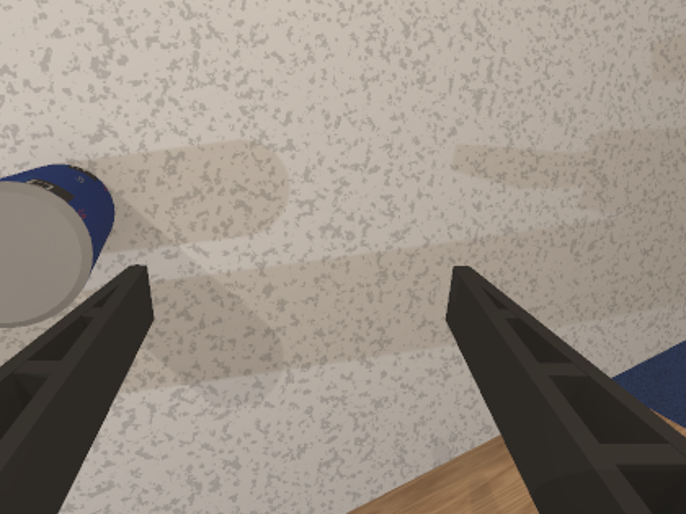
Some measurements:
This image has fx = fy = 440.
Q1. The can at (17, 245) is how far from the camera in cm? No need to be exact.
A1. Approx. 18cm

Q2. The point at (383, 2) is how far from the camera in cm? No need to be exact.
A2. Approx. 33cm

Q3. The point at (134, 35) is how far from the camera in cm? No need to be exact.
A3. Approx. 27cm

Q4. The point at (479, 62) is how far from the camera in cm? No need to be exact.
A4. Approx. 38cm

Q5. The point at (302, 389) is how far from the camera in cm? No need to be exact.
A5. Approx. 40cm

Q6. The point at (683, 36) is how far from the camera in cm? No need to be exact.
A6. Approx. 47cm

